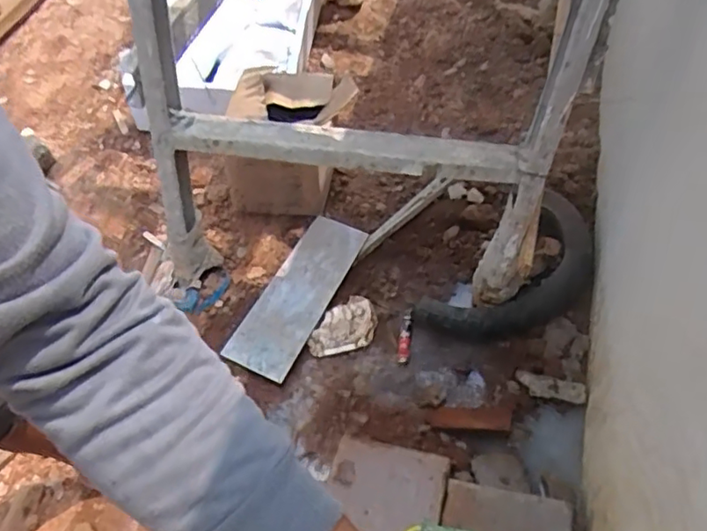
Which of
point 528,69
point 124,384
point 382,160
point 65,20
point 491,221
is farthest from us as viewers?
point 65,20

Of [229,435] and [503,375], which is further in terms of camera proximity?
[503,375]

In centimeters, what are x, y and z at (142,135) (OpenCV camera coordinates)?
(-59.3, -36.5, 172.5)

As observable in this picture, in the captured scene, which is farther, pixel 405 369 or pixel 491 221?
pixel 491 221

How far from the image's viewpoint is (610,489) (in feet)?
2.88

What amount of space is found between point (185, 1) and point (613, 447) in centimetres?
110.4

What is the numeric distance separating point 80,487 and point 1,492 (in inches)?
6.12

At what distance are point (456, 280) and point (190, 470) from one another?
3.764ft

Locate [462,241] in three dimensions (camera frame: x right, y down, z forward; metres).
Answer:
(0.259, -0.057, 1.451)

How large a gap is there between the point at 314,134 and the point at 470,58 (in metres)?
1.06

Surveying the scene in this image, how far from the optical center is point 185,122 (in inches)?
44.45

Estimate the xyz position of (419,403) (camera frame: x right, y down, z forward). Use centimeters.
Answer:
(13.3, 27.6, 120.4)

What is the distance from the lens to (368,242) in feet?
4.71

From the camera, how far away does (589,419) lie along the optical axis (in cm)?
108.5

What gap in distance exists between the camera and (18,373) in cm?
27.7

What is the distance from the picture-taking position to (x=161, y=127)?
1109 mm

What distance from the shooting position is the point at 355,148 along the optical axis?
1080 millimetres

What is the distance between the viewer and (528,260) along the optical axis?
114.9 cm

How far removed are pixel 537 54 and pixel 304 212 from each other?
91.6cm

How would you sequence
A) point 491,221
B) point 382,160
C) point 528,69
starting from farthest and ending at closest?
point 528,69 → point 491,221 → point 382,160

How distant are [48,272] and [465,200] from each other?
1.33m

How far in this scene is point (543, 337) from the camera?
1.25m

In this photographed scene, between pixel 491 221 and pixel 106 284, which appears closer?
pixel 106 284
